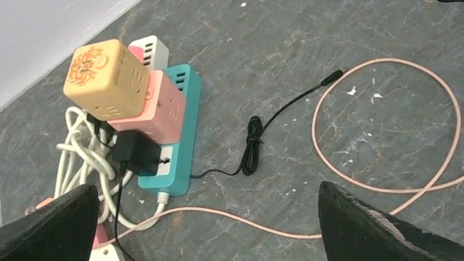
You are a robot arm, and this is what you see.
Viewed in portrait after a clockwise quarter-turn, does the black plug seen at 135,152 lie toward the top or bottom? top
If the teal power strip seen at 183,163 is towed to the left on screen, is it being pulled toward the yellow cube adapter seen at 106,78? yes
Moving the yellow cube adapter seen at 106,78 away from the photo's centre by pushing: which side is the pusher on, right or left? right
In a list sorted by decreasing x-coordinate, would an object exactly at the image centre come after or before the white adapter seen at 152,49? before
